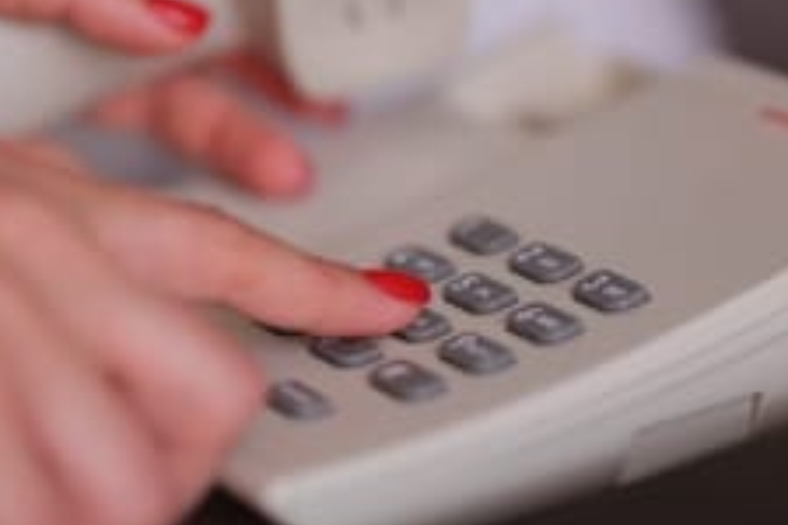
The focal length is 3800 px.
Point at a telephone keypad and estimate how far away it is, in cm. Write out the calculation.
Position in the image: (471, 316)
Opposite edges: (271, 397), (625, 274)
Span in the image = √((625 − 271)² + (397 − 274)²) = 375 px
Actual span ≈ 6.9 cm
Distance from the camera = focal length × actual span / span in the image = 3800 × 6.9 / 375 = 69.9 cm
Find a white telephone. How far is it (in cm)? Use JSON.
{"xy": [488, 201], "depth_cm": 74.8}
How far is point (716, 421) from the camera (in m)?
0.698
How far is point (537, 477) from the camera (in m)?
0.683
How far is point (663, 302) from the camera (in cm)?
69.6
